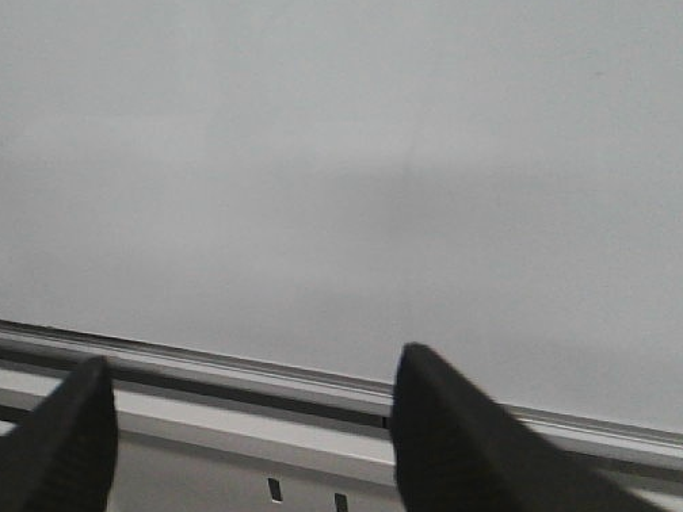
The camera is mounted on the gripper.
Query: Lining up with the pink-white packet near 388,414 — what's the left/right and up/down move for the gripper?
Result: Not in this picture.
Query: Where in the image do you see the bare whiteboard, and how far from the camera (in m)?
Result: 251,113, 0.240 m
